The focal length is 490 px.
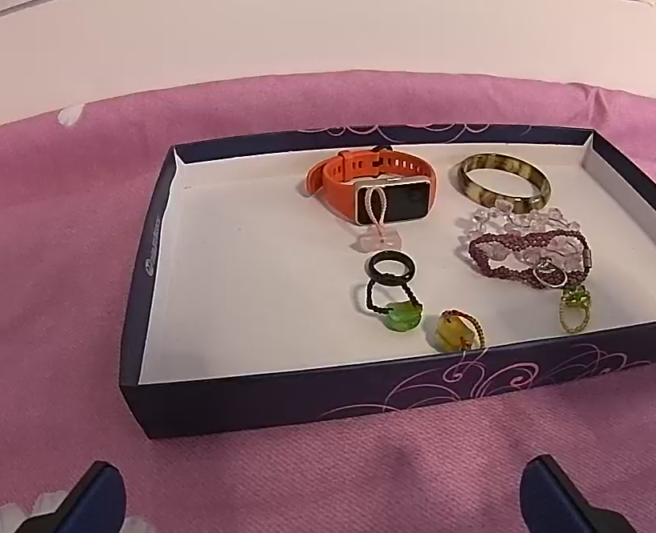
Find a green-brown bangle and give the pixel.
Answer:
(503,182)

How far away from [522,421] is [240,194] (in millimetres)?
200

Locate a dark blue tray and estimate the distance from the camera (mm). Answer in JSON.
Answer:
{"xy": [238, 393], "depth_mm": 154}

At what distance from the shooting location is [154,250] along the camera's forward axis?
0.712ft

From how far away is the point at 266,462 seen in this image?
15.9cm

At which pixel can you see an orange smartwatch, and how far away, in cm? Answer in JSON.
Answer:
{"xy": [370, 185], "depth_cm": 25.1}

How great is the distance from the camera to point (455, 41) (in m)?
0.357

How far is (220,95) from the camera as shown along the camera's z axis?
346 mm

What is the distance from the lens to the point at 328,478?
15.4cm

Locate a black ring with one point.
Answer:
(390, 266)

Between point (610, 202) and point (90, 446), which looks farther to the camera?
point (610, 202)

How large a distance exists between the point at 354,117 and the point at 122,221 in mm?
185

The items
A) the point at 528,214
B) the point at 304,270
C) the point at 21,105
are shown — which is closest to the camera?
the point at 304,270

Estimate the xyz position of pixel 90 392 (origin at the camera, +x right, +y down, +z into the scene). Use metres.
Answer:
(-0.098, 0.050, 0.180)

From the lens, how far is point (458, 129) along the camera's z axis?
308 mm

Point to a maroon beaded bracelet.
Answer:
(526,265)

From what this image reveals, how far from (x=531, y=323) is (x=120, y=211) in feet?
0.806

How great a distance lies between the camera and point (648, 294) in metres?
0.225

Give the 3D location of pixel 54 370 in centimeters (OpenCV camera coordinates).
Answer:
(-12.1, 4.3, 18.9)

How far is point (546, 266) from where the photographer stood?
0.773 ft

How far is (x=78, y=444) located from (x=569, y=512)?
0.166 metres

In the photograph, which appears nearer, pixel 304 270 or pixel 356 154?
pixel 304 270
